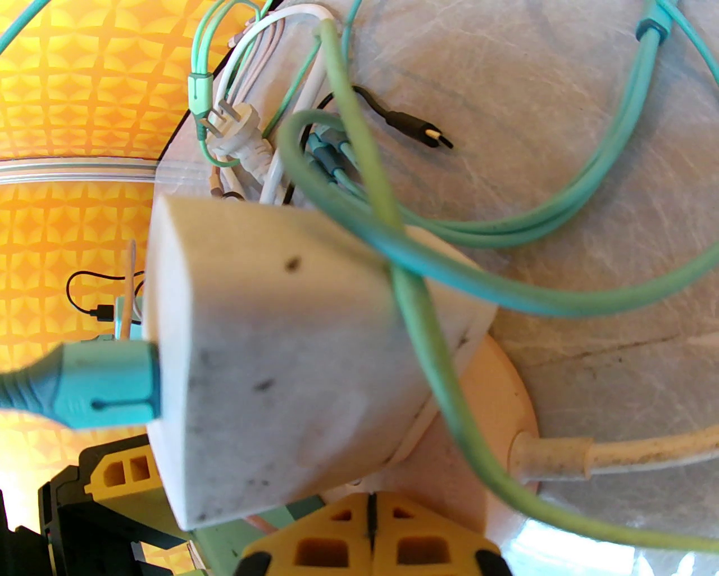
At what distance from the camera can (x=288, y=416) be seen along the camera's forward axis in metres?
0.051

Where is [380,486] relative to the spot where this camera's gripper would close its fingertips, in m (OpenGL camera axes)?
(0.002, 0.002, -0.002)

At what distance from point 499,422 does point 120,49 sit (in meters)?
0.426

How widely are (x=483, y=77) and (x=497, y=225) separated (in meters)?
0.051

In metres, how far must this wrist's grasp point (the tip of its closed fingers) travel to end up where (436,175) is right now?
0.097

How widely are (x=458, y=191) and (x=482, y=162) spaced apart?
1.2cm

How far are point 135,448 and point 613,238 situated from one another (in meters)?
0.165

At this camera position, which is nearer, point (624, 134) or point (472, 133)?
point (624, 134)

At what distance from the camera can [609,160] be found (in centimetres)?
6.7

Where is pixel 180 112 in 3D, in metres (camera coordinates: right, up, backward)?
(-0.242, 0.259, -0.398)

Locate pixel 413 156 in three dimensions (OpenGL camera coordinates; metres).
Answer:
(0.017, 0.052, -0.121)

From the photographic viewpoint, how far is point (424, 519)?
0.073m

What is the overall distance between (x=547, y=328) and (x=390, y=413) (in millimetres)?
51

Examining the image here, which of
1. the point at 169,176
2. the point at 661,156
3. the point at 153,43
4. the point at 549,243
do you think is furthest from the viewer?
the point at 169,176

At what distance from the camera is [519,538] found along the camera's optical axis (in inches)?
3.60

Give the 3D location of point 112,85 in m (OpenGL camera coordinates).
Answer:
(-0.292, 0.260, -0.292)

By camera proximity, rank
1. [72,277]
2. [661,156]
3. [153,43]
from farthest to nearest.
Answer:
[72,277], [153,43], [661,156]

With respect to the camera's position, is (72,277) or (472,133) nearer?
(472,133)

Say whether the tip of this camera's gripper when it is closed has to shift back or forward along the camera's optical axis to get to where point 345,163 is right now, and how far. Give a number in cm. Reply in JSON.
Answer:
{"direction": "forward", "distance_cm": 5.2}

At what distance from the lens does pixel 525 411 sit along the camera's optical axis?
0.086 m

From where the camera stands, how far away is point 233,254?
1.57 inches

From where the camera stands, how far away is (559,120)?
8.0cm

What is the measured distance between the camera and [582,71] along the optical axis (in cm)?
7.2

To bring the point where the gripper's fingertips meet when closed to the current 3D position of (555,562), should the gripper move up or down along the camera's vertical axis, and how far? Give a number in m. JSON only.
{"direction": "down", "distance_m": 0.027}

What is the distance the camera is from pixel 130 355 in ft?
0.156

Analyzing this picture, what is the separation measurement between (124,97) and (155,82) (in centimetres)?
5.5

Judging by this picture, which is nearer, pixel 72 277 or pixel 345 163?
pixel 345 163
